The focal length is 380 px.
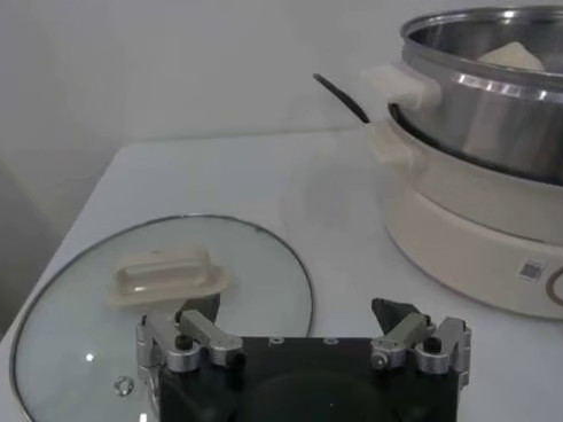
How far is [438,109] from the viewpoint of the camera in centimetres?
31.3

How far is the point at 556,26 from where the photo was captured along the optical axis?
1.394 ft

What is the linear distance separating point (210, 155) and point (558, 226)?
1.574ft

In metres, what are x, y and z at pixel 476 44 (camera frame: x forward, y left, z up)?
(0.433, -0.221, 0.189)

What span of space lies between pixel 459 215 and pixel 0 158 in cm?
70.9

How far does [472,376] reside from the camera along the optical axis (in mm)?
312

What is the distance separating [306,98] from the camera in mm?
650

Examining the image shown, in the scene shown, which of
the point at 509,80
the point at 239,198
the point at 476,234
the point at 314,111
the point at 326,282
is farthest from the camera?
the point at 314,111

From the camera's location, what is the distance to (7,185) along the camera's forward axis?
2.167 ft

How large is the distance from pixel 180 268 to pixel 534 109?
309 mm

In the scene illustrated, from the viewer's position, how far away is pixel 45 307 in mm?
360

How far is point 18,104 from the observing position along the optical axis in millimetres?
592

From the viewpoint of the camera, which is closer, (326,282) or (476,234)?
(476,234)

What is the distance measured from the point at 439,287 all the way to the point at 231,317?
0.22 metres

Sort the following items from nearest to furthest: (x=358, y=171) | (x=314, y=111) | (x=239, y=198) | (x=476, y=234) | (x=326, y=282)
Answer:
1. (x=476, y=234)
2. (x=326, y=282)
3. (x=239, y=198)
4. (x=358, y=171)
5. (x=314, y=111)

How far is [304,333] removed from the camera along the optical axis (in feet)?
1.12

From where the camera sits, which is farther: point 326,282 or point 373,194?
point 373,194

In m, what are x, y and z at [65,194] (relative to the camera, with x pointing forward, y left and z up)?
(0.686, 0.397, 0.030)

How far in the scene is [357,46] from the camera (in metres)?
0.61

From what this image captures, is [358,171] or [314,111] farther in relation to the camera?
[314,111]

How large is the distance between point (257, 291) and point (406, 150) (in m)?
0.20

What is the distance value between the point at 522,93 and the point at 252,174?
1.235 ft

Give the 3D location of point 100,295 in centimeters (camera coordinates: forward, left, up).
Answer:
(37.2, 18.1, -8.4)
